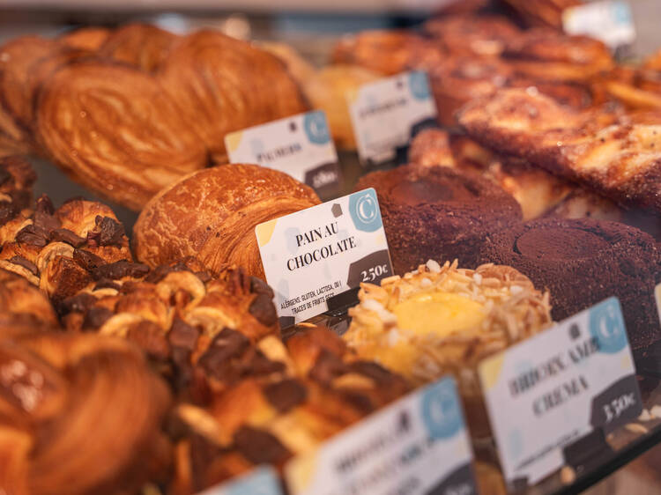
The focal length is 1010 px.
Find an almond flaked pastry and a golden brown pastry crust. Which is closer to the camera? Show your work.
Almond flaked pastry: pixel (447, 321), depth ≈ 49.3 cm
Golden brown pastry crust: pixel (216, 217), depth ≈ 57.0 cm
Depths: 49.3 < 57.0
Answer: almond flaked pastry
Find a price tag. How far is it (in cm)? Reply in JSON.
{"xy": [394, 452], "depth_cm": 40.9}
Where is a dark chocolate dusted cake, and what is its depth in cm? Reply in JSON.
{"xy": [439, 214], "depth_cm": 59.5}
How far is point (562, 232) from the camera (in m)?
0.57
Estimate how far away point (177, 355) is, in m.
0.45
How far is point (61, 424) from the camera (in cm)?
38.6
